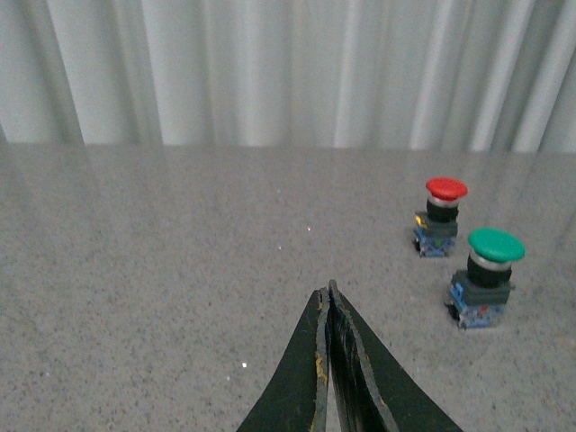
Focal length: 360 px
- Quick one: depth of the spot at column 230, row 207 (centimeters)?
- about 45.8 cm
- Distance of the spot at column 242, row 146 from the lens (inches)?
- about 26.4 in
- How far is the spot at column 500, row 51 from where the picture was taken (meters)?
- about 0.581 m
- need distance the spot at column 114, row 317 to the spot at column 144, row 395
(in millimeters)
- about 85 mm
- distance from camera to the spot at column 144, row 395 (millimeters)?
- about 235 mm
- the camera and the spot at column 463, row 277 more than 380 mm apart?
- no
